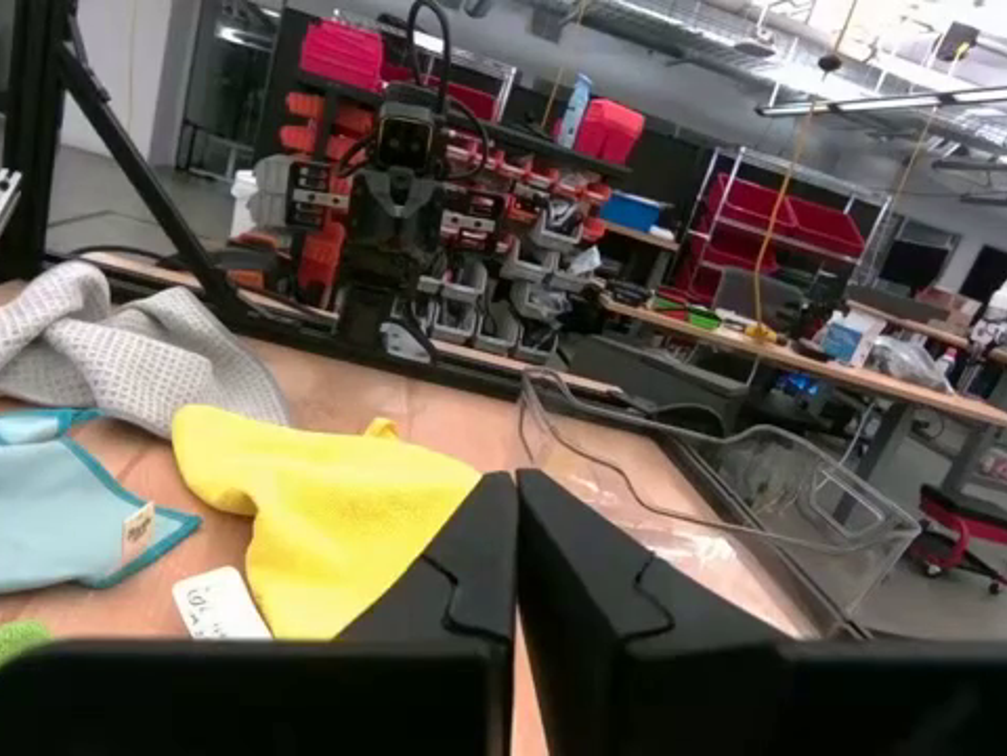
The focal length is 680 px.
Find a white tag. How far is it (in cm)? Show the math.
Location: (215, 599)
Opposite edges: (190, 628), (251, 596)
Span in the image = √((251 - 190)² + (628 - 596)²) = 69 px
True span ≈ 3.2 cm
Distance = focal length × true span / span in the image = 680 × 3.2 / 69 = 31.5 cm
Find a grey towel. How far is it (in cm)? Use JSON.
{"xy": [139, 360], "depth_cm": 50.3}
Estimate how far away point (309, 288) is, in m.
2.496
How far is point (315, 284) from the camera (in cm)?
250.2
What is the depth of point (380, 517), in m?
0.403
